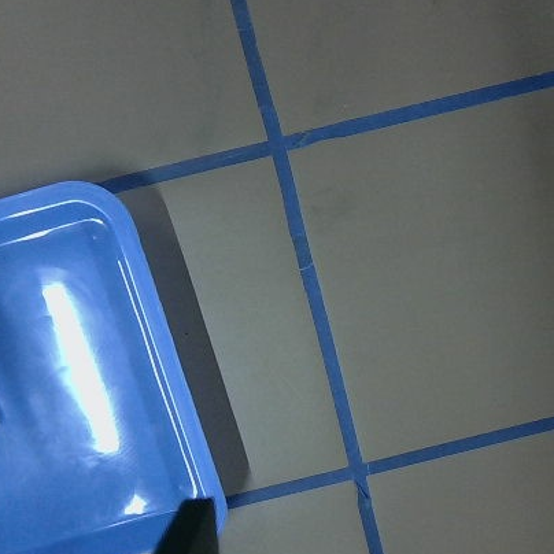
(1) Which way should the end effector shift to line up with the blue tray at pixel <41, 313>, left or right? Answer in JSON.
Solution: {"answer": "left"}
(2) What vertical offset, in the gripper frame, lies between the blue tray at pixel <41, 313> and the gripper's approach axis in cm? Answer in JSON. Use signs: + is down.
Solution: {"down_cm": -0.3}
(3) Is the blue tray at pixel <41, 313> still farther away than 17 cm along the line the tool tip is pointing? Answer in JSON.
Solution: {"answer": true}
